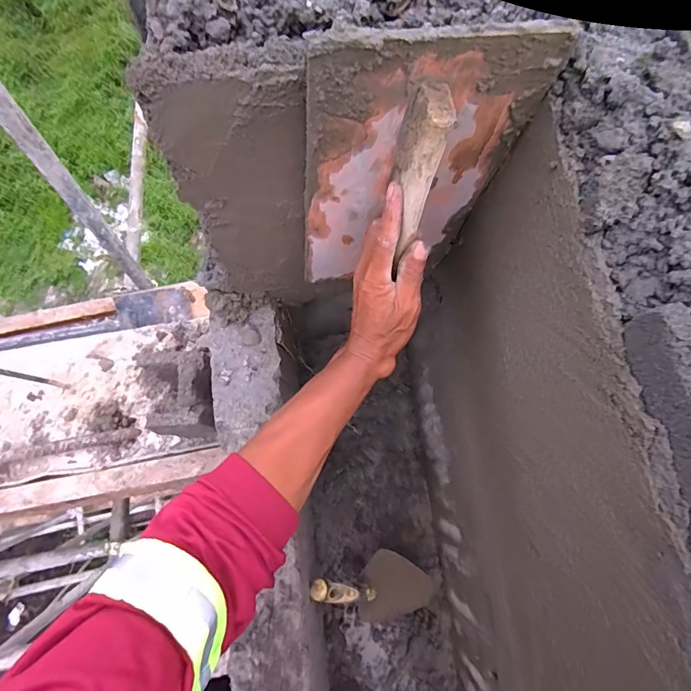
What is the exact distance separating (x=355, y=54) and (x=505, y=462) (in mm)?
378

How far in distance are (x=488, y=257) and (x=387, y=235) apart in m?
0.13

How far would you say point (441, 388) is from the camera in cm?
65.6

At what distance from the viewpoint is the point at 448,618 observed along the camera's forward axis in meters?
0.74

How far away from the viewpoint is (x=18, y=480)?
0.82 m

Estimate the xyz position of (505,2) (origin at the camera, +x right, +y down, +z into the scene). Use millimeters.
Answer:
(108, -230, 293)

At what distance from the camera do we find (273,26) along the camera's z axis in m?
0.29

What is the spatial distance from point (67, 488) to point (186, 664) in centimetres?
67.8

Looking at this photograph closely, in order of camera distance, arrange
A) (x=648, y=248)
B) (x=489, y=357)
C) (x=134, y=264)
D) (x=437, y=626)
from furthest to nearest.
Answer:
1. (x=134, y=264)
2. (x=437, y=626)
3. (x=489, y=357)
4. (x=648, y=248)

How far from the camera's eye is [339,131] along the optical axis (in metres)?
0.31

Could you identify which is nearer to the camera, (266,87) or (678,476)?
(678,476)

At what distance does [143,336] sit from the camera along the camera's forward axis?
90.7 centimetres

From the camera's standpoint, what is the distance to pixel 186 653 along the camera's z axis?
26.7cm

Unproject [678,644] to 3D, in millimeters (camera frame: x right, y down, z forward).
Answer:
(182, 163, 238)

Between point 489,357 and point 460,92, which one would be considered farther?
point 489,357

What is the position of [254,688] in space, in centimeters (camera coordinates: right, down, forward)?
(-10.3, 38.9, 49.4)

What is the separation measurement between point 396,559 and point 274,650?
0.30 meters

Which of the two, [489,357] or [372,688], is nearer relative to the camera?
[489,357]

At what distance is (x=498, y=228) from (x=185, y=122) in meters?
0.28

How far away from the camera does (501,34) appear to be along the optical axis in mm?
257

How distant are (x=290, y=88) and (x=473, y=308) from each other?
0.31 m

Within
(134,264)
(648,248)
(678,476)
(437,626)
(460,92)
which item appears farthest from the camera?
(134,264)

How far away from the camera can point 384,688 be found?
2.491ft
